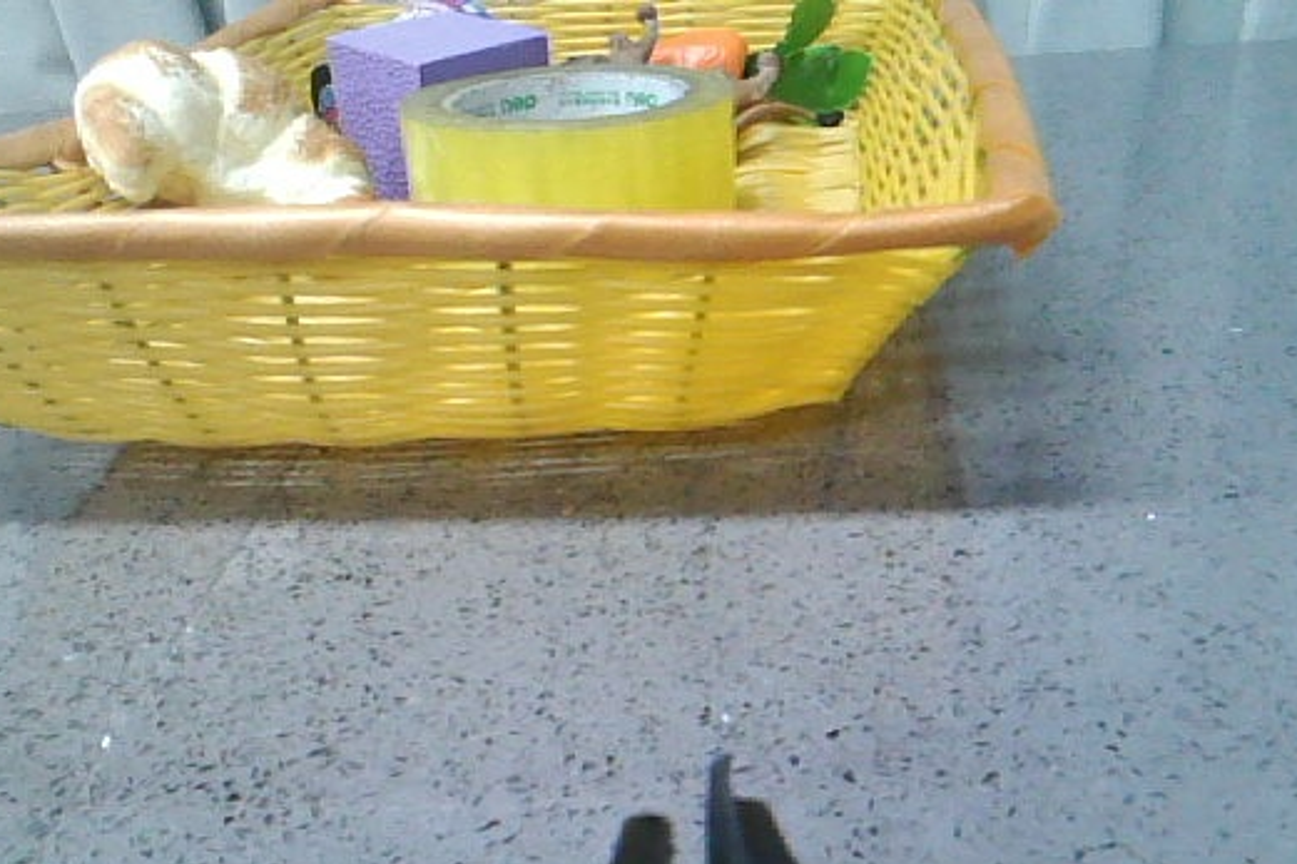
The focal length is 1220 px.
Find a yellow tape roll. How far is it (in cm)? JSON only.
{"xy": [573, 138], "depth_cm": 36.0}
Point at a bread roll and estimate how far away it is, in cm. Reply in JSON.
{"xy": [190, 130], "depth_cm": 39.1}
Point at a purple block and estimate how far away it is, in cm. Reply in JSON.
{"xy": [407, 75], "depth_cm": 43.0}
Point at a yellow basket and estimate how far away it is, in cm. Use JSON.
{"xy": [464, 327], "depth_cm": 26.2}
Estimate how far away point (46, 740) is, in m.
0.233
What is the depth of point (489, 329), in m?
0.262
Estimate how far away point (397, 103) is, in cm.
43.8
